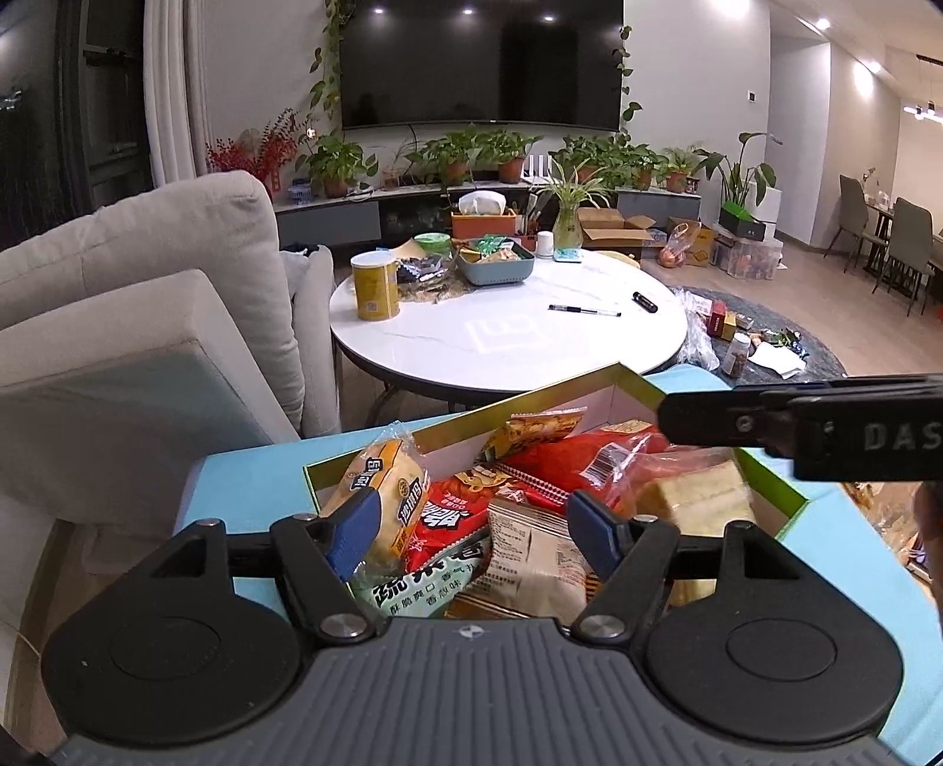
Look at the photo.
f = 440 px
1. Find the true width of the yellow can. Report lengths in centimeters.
It measures about 7.8 cm.
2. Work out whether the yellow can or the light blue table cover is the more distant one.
It's the yellow can.
